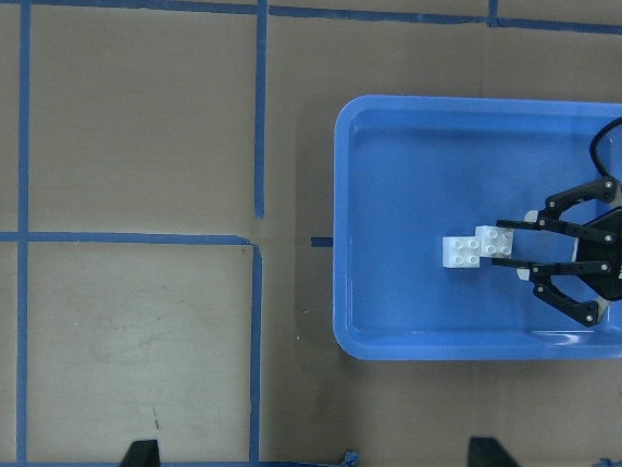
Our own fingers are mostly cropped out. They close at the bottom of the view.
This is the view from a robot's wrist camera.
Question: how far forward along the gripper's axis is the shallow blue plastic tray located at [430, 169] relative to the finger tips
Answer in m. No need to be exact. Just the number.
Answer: 0.39

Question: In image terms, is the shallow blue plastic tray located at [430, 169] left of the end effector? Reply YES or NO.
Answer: NO

